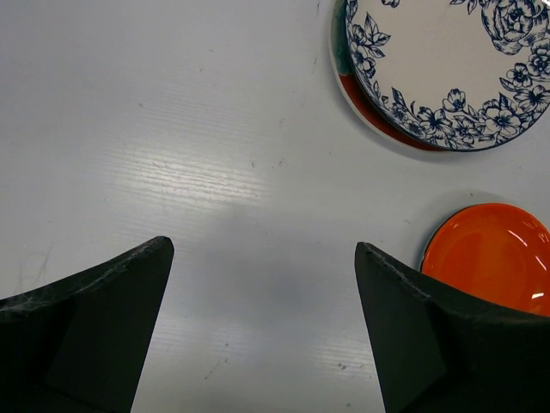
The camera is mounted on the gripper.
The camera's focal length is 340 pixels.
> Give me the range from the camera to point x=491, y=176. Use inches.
~13.9 in.
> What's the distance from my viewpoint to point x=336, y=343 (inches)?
~13.1 in.
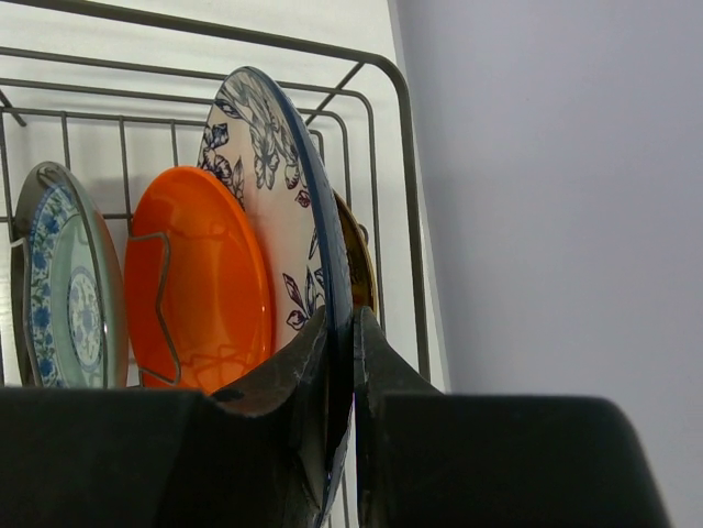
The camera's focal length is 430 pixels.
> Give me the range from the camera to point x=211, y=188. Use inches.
~7.9 in.
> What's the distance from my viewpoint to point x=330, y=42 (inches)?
~14.2 in.
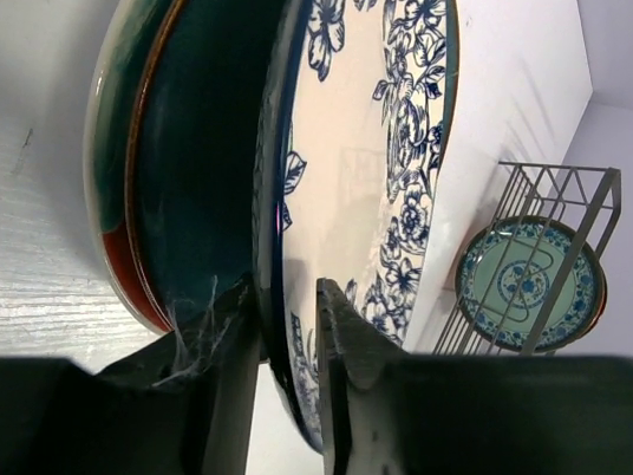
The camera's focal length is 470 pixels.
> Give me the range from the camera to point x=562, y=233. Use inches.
~19.8 in.
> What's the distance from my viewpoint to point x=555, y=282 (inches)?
~17.3 in.
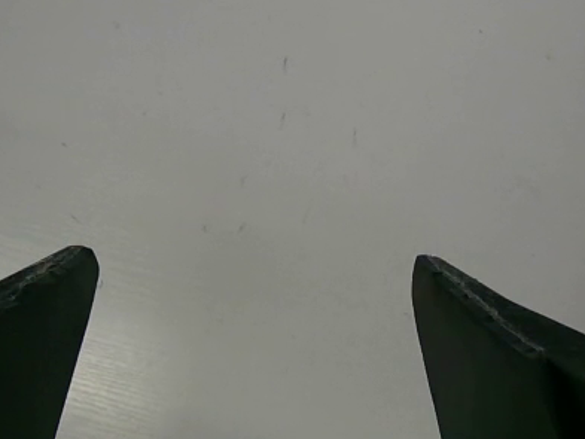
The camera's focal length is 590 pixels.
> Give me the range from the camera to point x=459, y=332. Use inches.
~4.4 in.
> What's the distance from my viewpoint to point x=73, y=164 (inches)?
~15.9 in.
